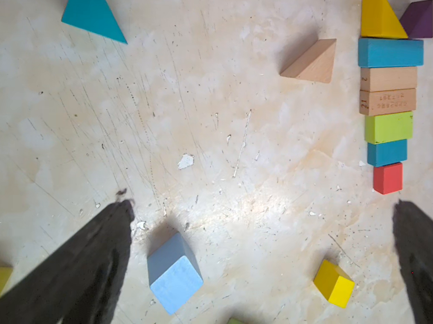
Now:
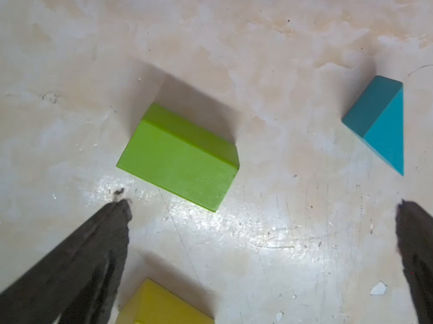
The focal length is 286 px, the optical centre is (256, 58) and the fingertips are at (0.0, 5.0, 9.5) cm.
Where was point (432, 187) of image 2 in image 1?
[197, 54]
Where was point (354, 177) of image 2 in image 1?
[110, 71]
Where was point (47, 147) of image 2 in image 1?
out of view
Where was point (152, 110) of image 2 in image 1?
out of view
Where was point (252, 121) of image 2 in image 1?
out of view
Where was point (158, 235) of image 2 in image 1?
out of view
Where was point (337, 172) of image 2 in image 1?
[88, 73]
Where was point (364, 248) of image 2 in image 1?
[153, 132]
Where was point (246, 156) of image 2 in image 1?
out of view
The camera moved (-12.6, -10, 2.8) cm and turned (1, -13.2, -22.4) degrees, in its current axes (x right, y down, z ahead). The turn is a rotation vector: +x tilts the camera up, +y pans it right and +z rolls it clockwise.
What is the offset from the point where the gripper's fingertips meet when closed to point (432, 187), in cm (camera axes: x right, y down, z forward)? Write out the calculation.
Same point in image 1: (197, 54)
Lens distortion: small
Corrected for the turn = (197, 54) rotated by (-1, 13.2, 22.4) degrees = (267, 50)
Disparity in x = 267 - 432 = -165 px
Pixels from centre = 267 - 256 = 11 px
Depth = (focal length · move right - pixels from centre · move ahead) / disparity = (286 · (-12.6) - 11 · 2.8) / (-165) = (-3603.6 - 30.8) / (-165) = -3634.4 / (-165) = 22.0 cm
Right of the camera ≈ 13.6 cm
Down from the camera ≈ 9.3 cm
Offset = (right, down, depth) - fingertips = (13.6, 9.3, 22.0) - (0.0, 5.0, 9.5) = (13.6, 4.3, 12.5) cm
Between the fingers? no
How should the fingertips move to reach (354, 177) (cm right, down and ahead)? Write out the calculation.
Same point in image 1: (110, 71)
Lens distortion: small
Corrected for the turn = (110, 71) rotated by (-1, 13.2, 22.4) degrees = (189, 35)
Disparity in x = 189 - 354 = -165 px
Pixels from centre = 189 - 256 = -67 px
Depth = (focal length · move right - pixels from centre · move ahead) / disparity = (286 · (-12.6) - (-67) · 2.8) / (-165) = (-3603.6 - (-187.6)) / (-165) = -3416 / (-165) = 20.7 cm
Right of the camera ≈ 7.1 cm
Down from the camera ≈ 8.1 cm
Offset = (right, down, depth) - fingertips = (7.1, 8.1, 20.7) - (0.0, 5.0, 9.5) = (7.1, 3.1, 11.2) cm
Between the fingers? no
